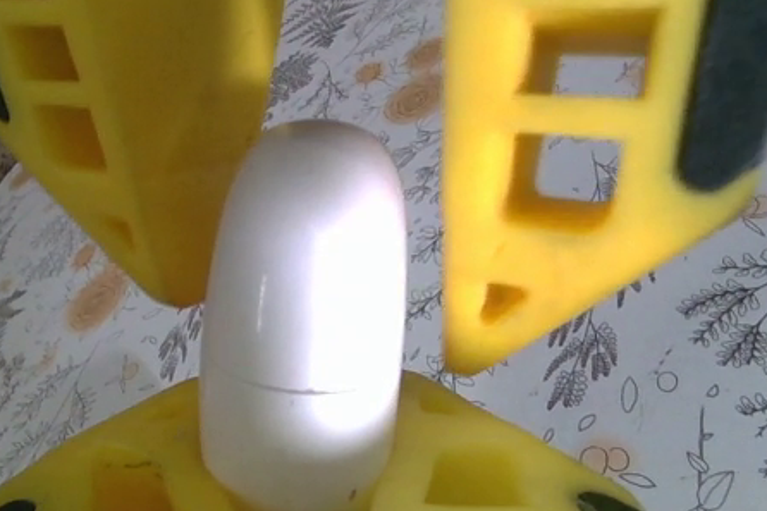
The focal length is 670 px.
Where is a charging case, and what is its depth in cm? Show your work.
Position in the image: (305, 348)
Edge pixels: (203, 326), (402, 341)
Size in the image = sqrt((402 - 203)^2 + (341 - 326)^2) = 200 px
Physical size: about 1.9 cm
Distance = focal length * physical size / size in the image = 670 * 1.9 / 200 = 6.4 cm
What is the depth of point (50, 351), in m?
0.386
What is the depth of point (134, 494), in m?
0.070
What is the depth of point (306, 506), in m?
0.061
